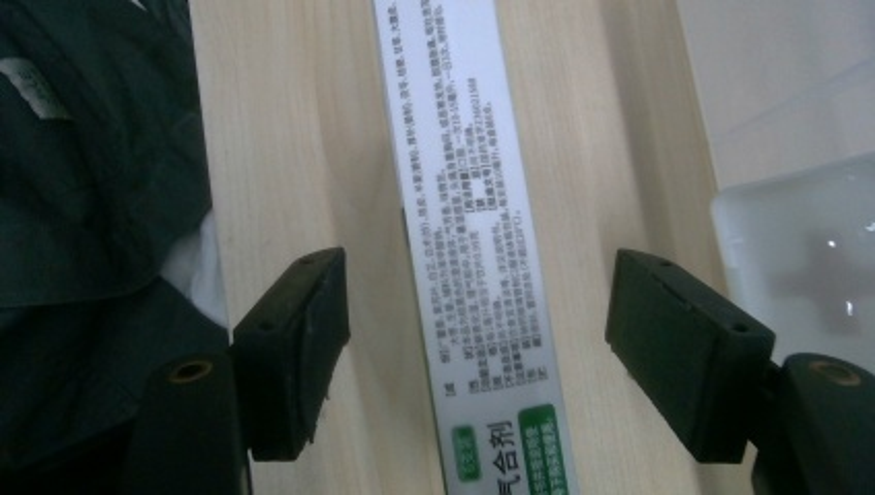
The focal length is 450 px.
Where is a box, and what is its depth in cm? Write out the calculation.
Pixel: (469, 225)
Endpoints: (412, 257), (534, 238)
Apparent size = sqrt((534 - 412)^2 + (257 - 238)^2) = 123 px
True size ≈ 2.6 cm
Distance from the camera = focal length * true size / apparent size = 450 * 2.6 / 123 = 9.5 cm
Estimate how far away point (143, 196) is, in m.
0.252
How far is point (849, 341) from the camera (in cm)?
12.3
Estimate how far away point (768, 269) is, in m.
0.134
